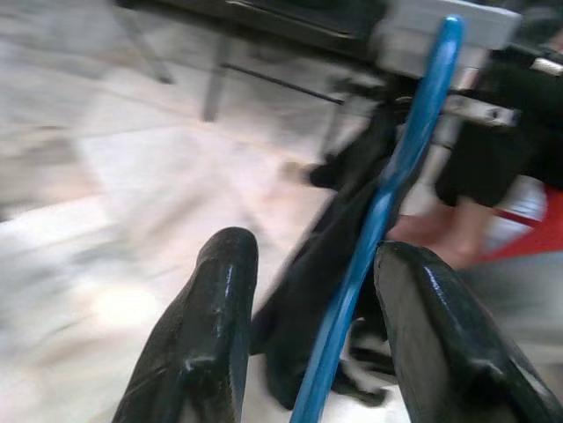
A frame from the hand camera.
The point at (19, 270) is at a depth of 851 mm.
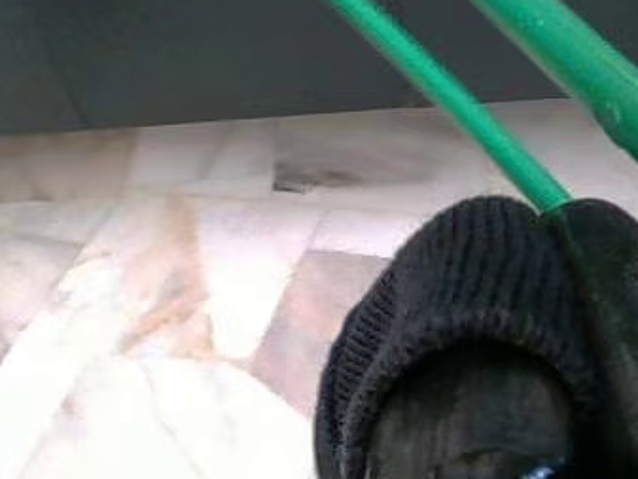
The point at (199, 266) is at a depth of 1112 mm.
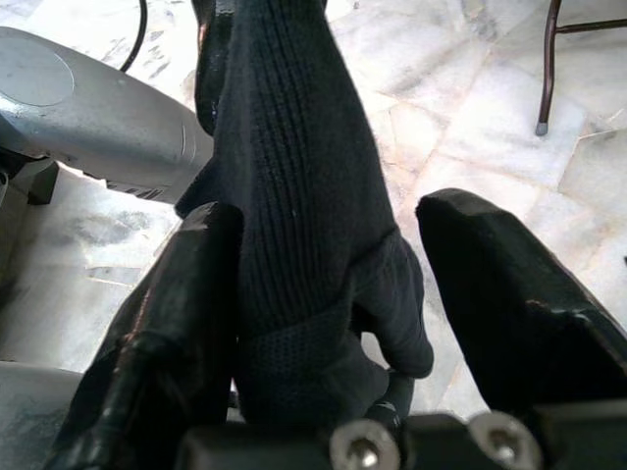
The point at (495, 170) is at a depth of 943 mm.
